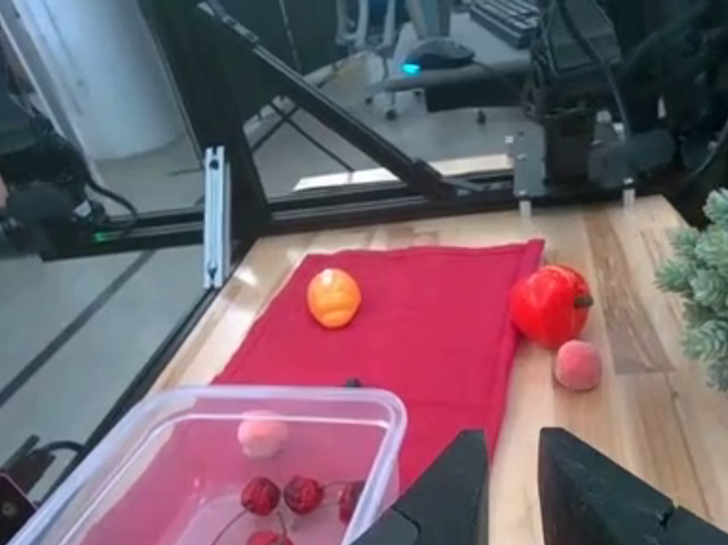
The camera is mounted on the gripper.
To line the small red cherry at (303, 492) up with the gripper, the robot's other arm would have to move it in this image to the right.
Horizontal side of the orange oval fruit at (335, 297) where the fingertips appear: right
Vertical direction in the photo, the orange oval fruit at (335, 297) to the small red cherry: down.
